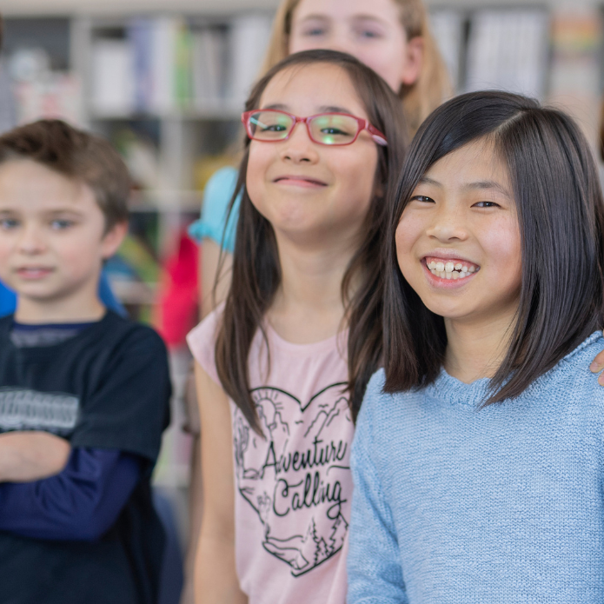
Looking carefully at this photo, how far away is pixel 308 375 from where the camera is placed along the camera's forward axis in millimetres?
1279

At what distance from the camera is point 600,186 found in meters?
1.05

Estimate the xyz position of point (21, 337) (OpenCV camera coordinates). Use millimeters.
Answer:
(-456, 58, 1476)

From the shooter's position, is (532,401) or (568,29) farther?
(568,29)

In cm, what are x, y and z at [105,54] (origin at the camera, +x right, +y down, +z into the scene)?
(-89, -112, 417)

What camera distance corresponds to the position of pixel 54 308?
1500 millimetres

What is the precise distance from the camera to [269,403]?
50.9 inches

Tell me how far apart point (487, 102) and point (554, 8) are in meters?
3.16

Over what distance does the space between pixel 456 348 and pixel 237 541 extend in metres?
0.45

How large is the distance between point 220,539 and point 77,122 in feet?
10.6

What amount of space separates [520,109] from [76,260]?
30.1 inches

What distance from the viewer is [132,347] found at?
4.79 ft

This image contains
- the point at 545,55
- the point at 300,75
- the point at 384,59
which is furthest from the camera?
the point at 545,55

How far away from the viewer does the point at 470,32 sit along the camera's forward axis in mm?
3934

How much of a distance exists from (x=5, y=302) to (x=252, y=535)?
65 centimetres

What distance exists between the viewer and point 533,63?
386 cm

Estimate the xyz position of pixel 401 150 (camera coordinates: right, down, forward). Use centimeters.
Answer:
(14, -21, 131)

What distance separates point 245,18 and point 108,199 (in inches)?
110

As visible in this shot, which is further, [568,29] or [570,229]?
[568,29]

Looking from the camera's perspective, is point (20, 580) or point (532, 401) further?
point (20, 580)

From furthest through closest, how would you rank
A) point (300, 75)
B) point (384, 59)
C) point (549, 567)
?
1. point (384, 59)
2. point (300, 75)
3. point (549, 567)

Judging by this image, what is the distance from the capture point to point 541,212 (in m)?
1.00

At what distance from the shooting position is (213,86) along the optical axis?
4143 mm
